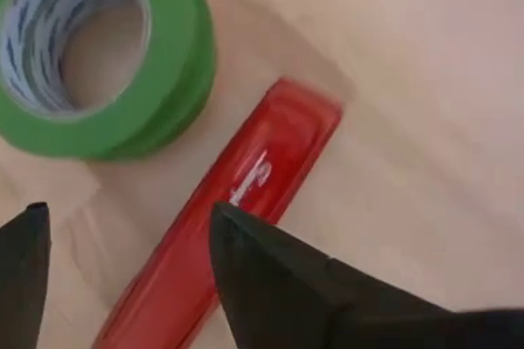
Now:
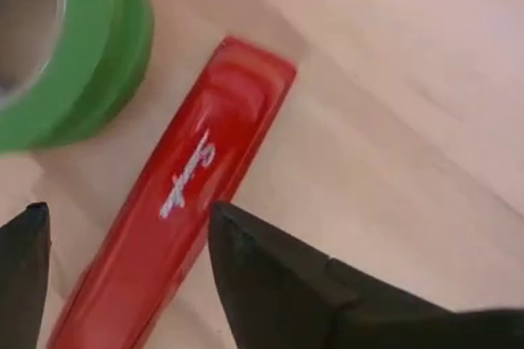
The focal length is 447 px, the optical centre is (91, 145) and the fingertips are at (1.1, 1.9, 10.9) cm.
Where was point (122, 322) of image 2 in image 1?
[166, 327]
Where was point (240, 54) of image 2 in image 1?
[294, 91]
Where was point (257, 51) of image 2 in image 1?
[310, 90]
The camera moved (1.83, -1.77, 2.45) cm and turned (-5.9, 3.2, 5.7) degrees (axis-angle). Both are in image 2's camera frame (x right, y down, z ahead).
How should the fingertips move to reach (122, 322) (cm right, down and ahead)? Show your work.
Match in image 1: (166, 327)
Lens distortion: small
Corrected for the turn = (166, 327) rotated by (5.9, -3.2, -5.7) degrees = (153, 267)
Shift in y = 267 − 322 = -55 px
Pixels from centre = 267 − 145 = 122 px
Depth = (focal length × move down − pixels from centre × move ahead) / shift = (447 × (-1.77) − 122 × 2.45) / (-55) = (-791.19 − 298.9) / (-55) = -1090.09 / (-55) = 19.8 cm
Right of the camera = (x − centre x) × depth / focal length = (122 − 91) × 19.8 / 447 = 1.4 cm
Down from the camera = (y − centre y) × depth / focal length = (322 − 145) × 19.8 / 447 = 7.8 cm
From the fingertips = (right, down, depth) − fingertips = (1.4, 7.8, 19.8) − (1.1, 1.9, 10.9) = (0.3, 5.9, 8.9) cm
Is that point where the fingertips would close? no
